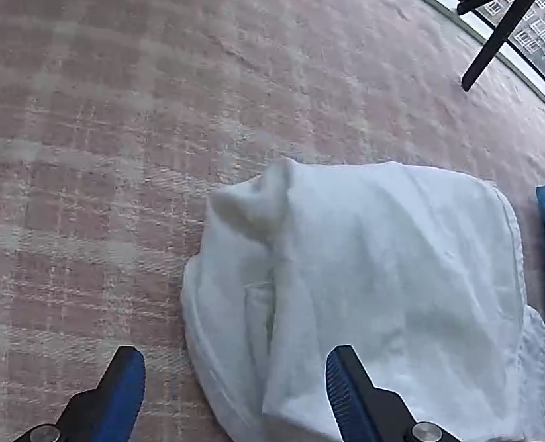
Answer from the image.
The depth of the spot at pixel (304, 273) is 16.2 cm.
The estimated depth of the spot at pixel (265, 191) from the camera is 17.6 cm.
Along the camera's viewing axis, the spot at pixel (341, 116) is 26.6 cm out.
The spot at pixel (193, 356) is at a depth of 15.8 cm.
